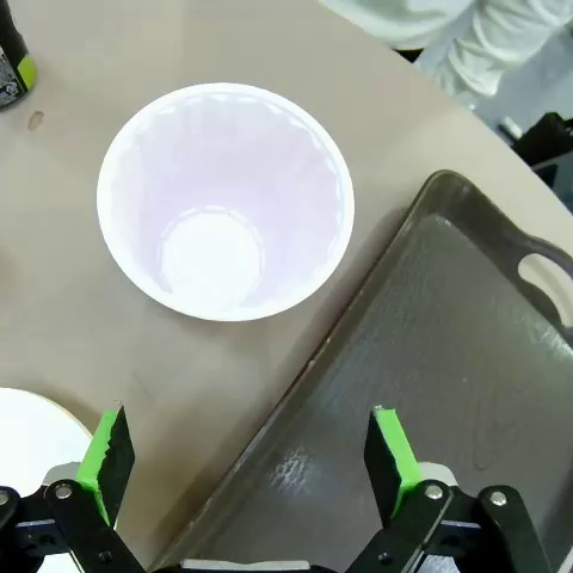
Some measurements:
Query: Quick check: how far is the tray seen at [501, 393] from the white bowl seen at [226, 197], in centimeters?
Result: 23.2 centimeters
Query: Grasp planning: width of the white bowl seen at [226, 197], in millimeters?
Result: 96 millimeters
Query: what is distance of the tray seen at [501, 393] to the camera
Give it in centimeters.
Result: 26.7 centimeters
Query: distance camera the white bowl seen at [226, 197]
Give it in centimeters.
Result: 23.7 centimeters
